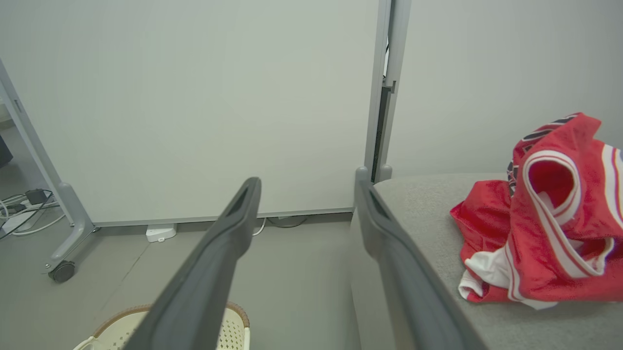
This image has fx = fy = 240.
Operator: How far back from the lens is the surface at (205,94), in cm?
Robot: Somewhere near 61.8 centimeters.
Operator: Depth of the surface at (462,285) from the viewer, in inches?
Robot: It's about 9.7 inches away.
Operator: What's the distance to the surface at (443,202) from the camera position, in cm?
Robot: Roughly 39.3 centimeters from the viewpoint.
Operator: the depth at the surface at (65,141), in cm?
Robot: Roughly 64.7 centimeters.
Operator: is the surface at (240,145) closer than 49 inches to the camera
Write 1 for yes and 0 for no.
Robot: 1
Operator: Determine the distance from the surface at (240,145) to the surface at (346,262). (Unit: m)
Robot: Approximately 0.476 meters.
